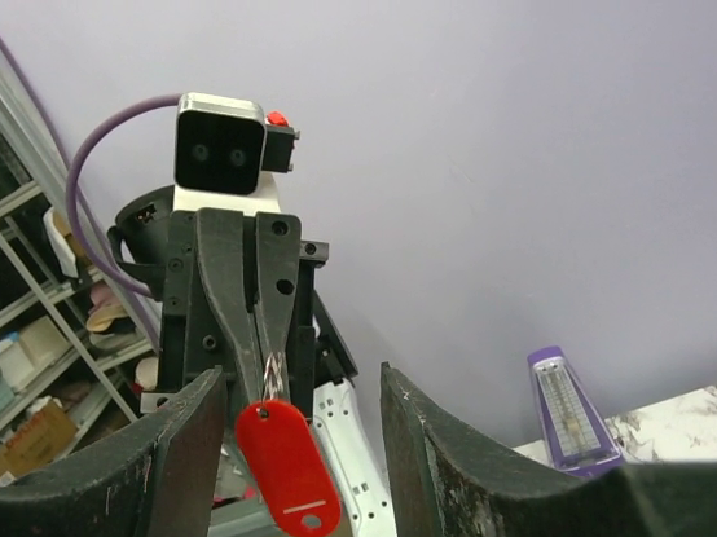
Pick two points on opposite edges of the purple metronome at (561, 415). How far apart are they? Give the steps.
Actual span ≈ 6.1 cm
Opposite edges: (542, 427), (588, 401)
Span in pixels = √((588 − 542)² + (427 − 401)²) = 53 px
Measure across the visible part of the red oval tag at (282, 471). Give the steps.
Actual span ≈ 2.1 cm
Opposite edges: (257, 484), (319, 455)
Span in pixels = √((319 − 257)² + (484 − 455)²) = 68 px
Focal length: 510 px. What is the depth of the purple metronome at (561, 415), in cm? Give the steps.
Depth = focal length × actual span / span in pixels = 510 × 6.1 / 53 = 58.7 cm
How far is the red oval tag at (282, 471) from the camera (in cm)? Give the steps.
Depth = focal length × actual span / span in pixels = 510 × 2.1 / 68 = 15.8 cm
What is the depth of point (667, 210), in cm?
63.0
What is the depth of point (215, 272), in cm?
21.4
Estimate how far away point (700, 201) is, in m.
0.622
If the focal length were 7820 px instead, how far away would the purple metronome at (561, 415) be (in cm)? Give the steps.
Depth = focal length × actual span / span in pixels = 7820 × 6.1 / 53 = 900.0 cm
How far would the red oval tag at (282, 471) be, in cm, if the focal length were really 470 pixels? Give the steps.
Depth = focal length × actual span / span in pixels = 470 × 2.1 / 68 = 14.5 cm
